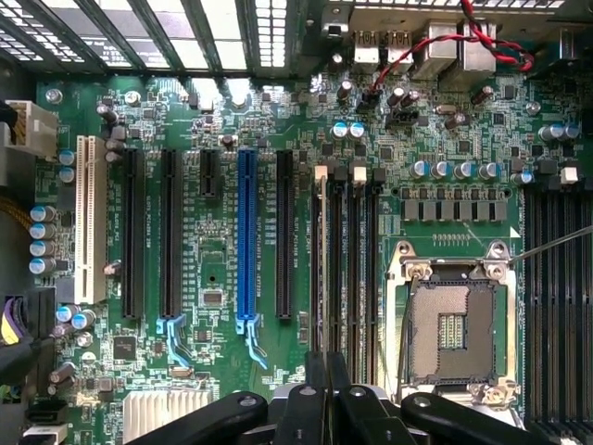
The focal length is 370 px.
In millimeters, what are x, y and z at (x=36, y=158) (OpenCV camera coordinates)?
(-141, -37, 196)

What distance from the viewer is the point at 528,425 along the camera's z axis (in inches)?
8.13

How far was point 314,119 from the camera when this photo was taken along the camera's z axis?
0.676ft

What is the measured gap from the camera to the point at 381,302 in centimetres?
20.5

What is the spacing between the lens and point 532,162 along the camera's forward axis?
21.2cm

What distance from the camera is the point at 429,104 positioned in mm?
210

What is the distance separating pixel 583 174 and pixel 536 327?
0.094m

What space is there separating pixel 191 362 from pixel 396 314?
11.7 cm

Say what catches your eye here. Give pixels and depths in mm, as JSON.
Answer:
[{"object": "bare CPU socket", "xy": [454, 328], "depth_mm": 207}, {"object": "ram", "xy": [321, 260], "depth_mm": 202}]

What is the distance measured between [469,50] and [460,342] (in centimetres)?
15.7

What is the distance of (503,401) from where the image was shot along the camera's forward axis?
0.204 m

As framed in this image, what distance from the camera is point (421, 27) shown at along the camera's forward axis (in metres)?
0.186

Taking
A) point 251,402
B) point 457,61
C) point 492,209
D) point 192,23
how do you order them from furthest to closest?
point 492,209, point 457,61, point 192,23, point 251,402

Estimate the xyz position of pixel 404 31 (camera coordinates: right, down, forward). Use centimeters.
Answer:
(5.7, -10.2, 18.9)

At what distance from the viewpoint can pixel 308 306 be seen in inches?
8.02

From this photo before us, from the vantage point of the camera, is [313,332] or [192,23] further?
[313,332]

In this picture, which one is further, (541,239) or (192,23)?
(541,239)

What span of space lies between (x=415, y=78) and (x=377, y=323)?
0.460 feet
